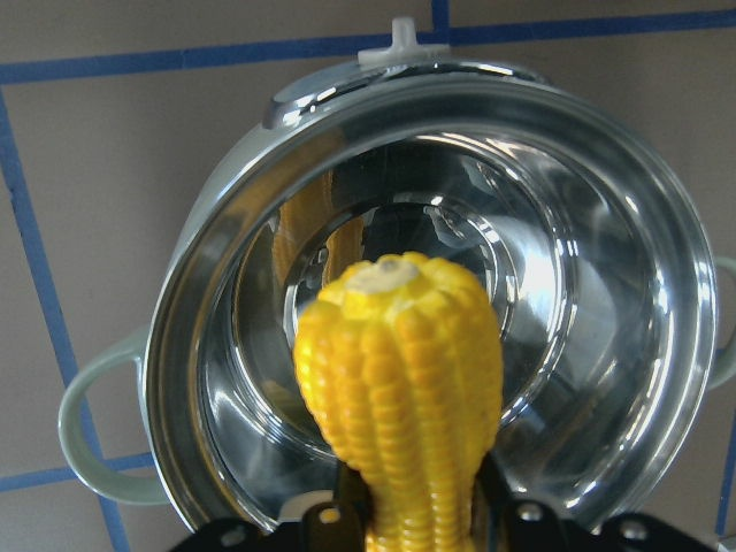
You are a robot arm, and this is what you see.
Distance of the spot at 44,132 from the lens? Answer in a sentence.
In camera coordinates, the spot at 44,132 has a depth of 0.283 m.
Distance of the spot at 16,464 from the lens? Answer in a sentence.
In camera coordinates, the spot at 16,464 has a depth of 0.336 m.
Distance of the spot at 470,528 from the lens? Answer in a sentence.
In camera coordinates, the spot at 470,528 has a depth of 0.140 m.
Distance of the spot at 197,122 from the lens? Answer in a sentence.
In camera coordinates, the spot at 197,122 has a depth of 0.295 m.
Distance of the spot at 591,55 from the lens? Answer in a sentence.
In camera coordinates, the spot at 591,55 has a depth of 0.322 m.
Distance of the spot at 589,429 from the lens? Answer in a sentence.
In camera coordinates, the spot at 589,429 has a depth of 0.275 m.
